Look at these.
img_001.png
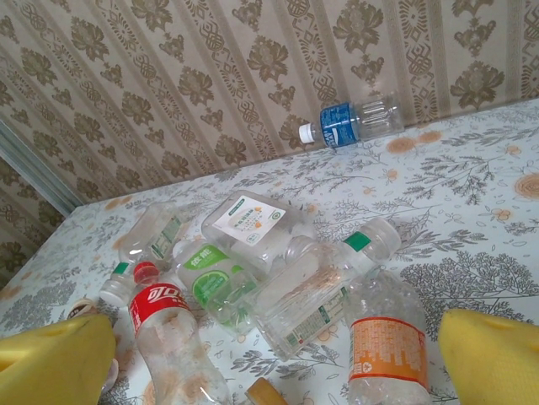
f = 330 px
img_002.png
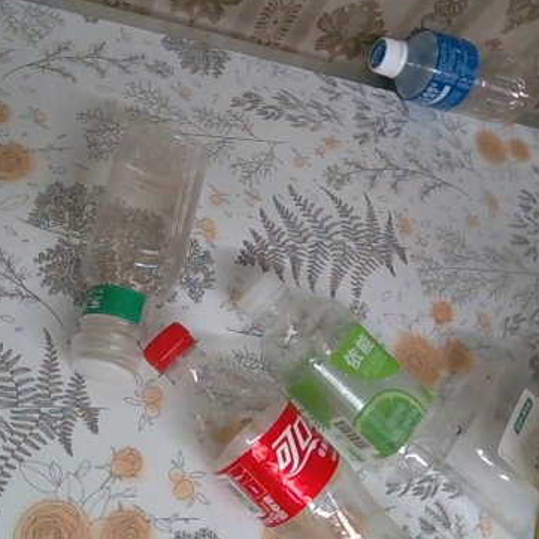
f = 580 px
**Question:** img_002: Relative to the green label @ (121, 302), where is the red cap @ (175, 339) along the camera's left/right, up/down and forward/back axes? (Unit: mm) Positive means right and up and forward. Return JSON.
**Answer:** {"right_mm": 30, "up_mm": -22, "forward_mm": 8}

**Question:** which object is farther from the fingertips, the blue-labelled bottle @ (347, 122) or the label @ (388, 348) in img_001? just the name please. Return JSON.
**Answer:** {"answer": "blue-labelled bottle"}

